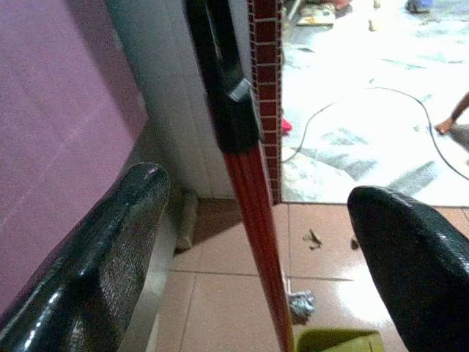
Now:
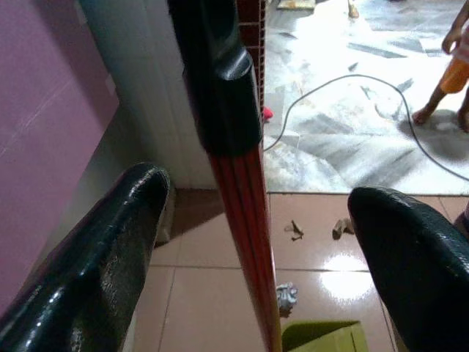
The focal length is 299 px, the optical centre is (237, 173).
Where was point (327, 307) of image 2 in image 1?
[345, 316]
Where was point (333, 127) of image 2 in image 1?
[351, 139]
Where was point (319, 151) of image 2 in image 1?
[338, 162]
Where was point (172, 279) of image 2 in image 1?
[194, 283]
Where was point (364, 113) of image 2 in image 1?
[384, 125]
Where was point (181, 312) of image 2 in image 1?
[202, 315]
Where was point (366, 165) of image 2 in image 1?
[385, 176]
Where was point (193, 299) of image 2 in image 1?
[214, 304]
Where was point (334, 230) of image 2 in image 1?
[353, 240]
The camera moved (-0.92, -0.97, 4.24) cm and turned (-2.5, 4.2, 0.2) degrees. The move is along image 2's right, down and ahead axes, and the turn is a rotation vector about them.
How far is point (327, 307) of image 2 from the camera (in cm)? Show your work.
Match in image 1: (345, 316)
Lens distortion: small
Without the rotation = (345, 316) rotated by (2.5, -4.2, -0.2) degrees = (319, 297)
Parallax in y = 297 - 307 = -10 px
Pixels from centre = 297 - 173 = 124 px
Depth = (focal length × move down - pixels from centre × move ahead) / parallax = (299 × (-0.97) - 124 × 4.24) / (-10) = (-290.03 - 525.76) / (-10) = -815.79 / (-10) = 81.6 cm
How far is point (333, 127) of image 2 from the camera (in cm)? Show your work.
Match in image 1: (351, 139)
Lens distortion: small
Without the rotation = (351, 139) rotated by (2.5, -4.2, -0.2) degrees = (327, 126)
Parallax in x = 327 - 333 = -6 px, too small to triangulate
Depth by eye ≈ 129.7 cm
